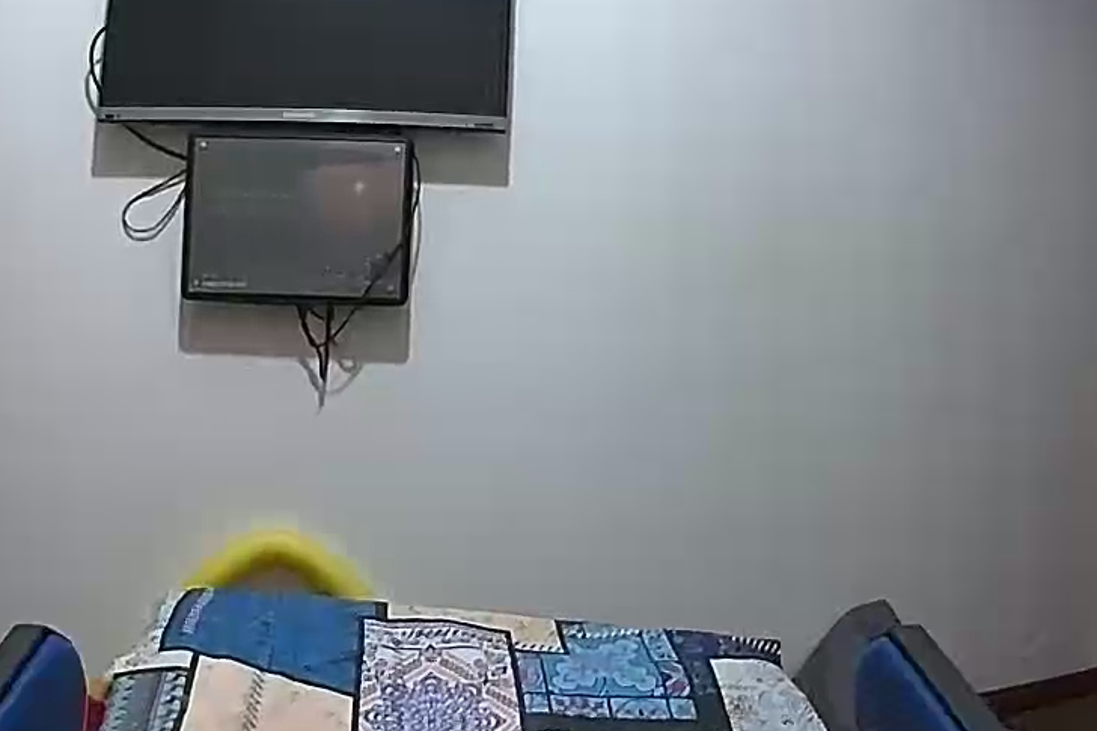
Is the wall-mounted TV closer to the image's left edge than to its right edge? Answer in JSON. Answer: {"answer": "yes"}
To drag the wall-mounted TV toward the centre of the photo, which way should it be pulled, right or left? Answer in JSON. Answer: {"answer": "right"}
